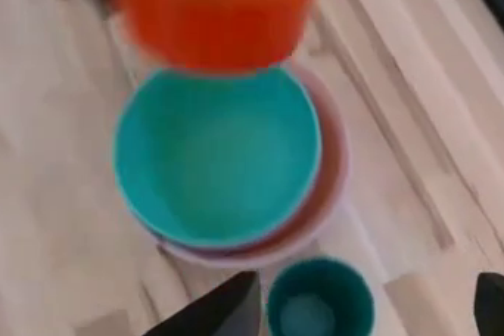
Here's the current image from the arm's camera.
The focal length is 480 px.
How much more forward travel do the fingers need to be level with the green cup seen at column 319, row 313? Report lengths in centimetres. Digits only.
26.2
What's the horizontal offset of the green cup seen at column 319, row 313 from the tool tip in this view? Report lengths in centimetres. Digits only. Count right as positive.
-1.7
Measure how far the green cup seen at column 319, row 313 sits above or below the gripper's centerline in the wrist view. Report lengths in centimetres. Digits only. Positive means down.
+16.7
